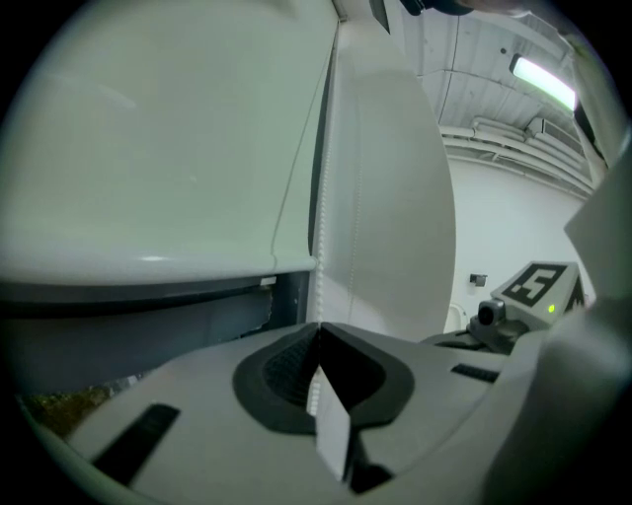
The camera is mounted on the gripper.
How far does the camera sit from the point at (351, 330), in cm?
Estimated at 9.1 cm.
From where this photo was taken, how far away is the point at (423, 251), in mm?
The point at (423, 251) sits about 193 mm away.
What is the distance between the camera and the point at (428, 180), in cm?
About 19.1 cm.
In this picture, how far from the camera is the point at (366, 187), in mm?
Approximately 232 mm.
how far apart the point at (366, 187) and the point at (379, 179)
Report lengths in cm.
I get 2.7 cm.
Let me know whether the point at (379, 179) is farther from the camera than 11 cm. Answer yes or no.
Yes.
